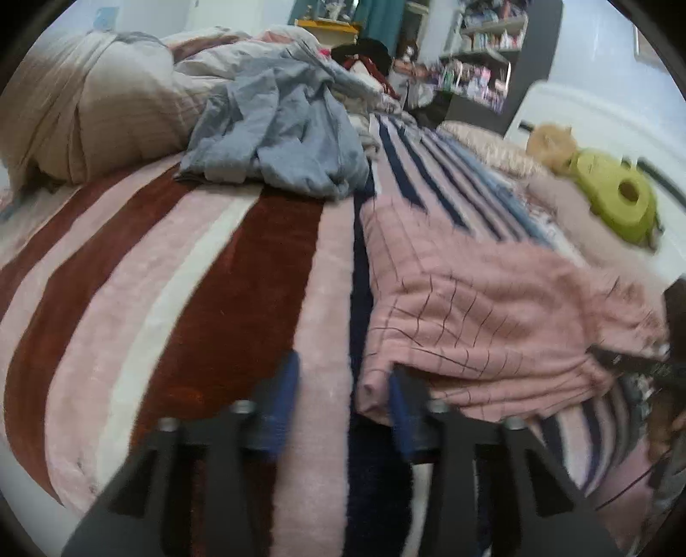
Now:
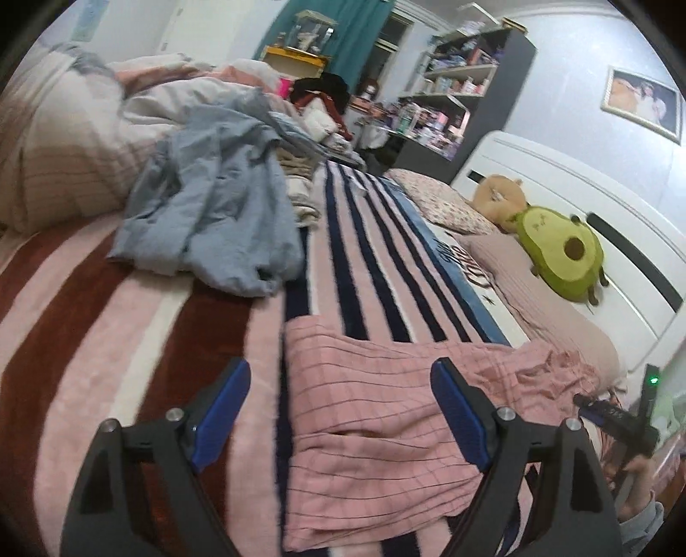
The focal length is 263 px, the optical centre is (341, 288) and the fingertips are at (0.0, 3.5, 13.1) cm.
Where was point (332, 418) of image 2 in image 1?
[417, 265]
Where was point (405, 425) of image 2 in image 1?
[494, 294]
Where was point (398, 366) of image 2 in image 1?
[476, 248]
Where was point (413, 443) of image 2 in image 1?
[503, 314]
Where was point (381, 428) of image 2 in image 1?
[470, 281]
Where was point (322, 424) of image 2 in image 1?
[406, 273]
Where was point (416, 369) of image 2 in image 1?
[495, 256]
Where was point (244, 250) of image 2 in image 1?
[312, 157]
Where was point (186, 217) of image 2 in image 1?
[252, 133]
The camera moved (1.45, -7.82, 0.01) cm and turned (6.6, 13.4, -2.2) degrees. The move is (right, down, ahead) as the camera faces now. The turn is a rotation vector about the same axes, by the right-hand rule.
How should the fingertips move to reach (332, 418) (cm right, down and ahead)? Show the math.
In image 1: (417, 265)
Lens distortion: too large to triangulate
Estimated depth ~ 15.8 cm
Right of the camera ~ -0.6 cm
Down from the camera ~ 8.5 cm
From the fingertips = (right, down, depth) - fingertips = (-0.6, 8.5, 15.8) - (0.0, 3.5, 13.1) = (-0.6, 5.0, 2.7) cm
Between the fingers? no
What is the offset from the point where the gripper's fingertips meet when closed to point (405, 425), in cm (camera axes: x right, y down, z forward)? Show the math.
In image 1: (494, 294)
Lens distortion: too large to triangulate
Estimated depth ~ 17.4 cm
Right of the camera ~ 4.8 cm
Down from the camera ~ 10.3 cm
From the fingertips = (right, down, depth) - fingertips = (4.8, 10.3, 17.4) - (0.0, 3.5, 13.1) = (4.8, 6.8, 4.3) cm
Between the fingers? no
